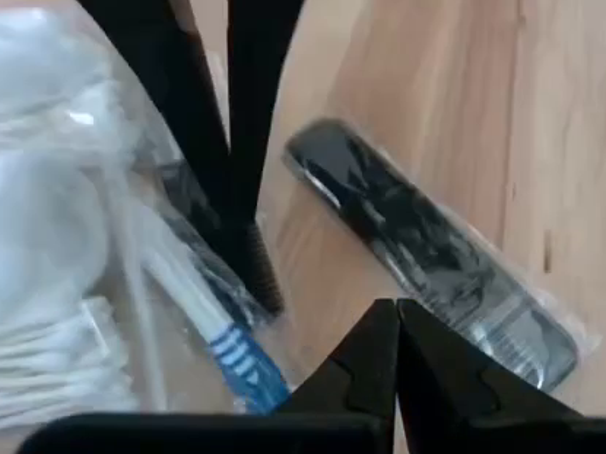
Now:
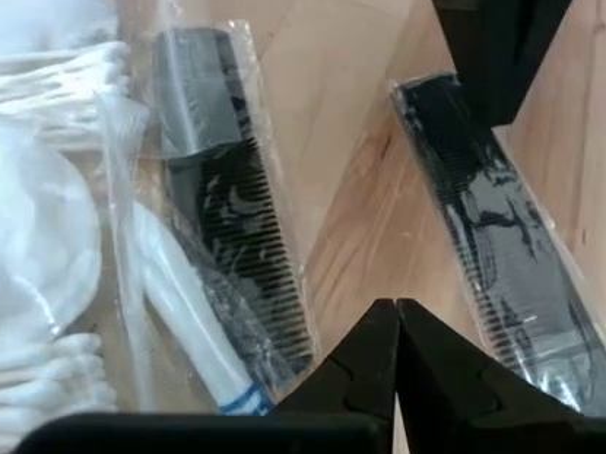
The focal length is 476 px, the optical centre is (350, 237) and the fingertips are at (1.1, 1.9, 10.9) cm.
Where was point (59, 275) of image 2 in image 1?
[76, 256]
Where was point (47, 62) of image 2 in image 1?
[58, 102]
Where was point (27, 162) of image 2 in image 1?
[47, 177]
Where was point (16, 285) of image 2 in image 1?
[44, 265]
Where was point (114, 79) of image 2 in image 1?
[112, 108]
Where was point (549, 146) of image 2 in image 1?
[480, 123]
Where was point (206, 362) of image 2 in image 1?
[195, 309]
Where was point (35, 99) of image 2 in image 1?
[52, 130]
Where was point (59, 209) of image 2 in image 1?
[75, 210]
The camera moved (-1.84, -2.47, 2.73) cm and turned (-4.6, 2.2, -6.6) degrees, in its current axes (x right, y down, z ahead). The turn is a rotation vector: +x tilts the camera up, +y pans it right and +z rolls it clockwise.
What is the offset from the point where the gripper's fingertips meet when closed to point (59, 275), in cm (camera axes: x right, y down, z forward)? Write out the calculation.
In image 1: (76, 256)
Lens distortion: small
Corrected for the turn = (76, 256) rotated by (4.6, -2.2, 6.6) degrees = (52, 184)
Parallax in y = 184 - 275 = -91 px
Pixels from centre = 184 - 237 = -53 px
Depth = (focal length * move down - pixels from centre * move ahead) / parallax = (476 * (-2.47) - (-53) * 2.73) / (-91) = (-1175.72 - (-144.69)) / (-91) = -1031.03 / (-91) = 11.3 cm
Right of the camera = (x - centre x) * depth / focal length = (59 - 350) * 11.3 / 476 = -6.9 cm
Down from the camera = (y - centre y) * depth / focal length = (275 - 237) * 11.3 / 476 = 0.9 cm
Offset = (right, down, depth) - fingertips = (-6.9, 0.9, 11.3) - (1.1, 1.9, 10.9) = (-8.0, -1.0, 0.4) cm
Between the fingers? no
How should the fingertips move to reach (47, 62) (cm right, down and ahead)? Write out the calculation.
In image 1: (58, 102)
Lens distortion: small
Corrected for the turn = (58, 102) rotated by (4.6, -2.2, 6.6) degrees = (44, 20)
Parallax in y = 20 - 62 = -42 px
Pixels from centre = 20 - 237 = -217 px
Depth = (focal length * move down - pixels from centre * move ahead) / parallax = (476 * (-2.47) - (-217) * 2.73) / (-42) = (-1175.72 - (-592.41)) / (-42) = -583.31 / (-42) = 13.9 cm
Right of the camera = (x - centre x) * depth / focal length = (47 - 350) * 13.9 / 476 = -8.8 cm
Down from the camera = (y - centre y) * depth / focal length = (62 - 237) * 13.9 / 476 = -5.1 cm
Offset = (right, down, depth) - fingertips = (-8.8, -5.1, 13.9) - (1.1, 1.9, 10.9) = (-9.9, -7.0, 3.0) cm
Between the fingers? no
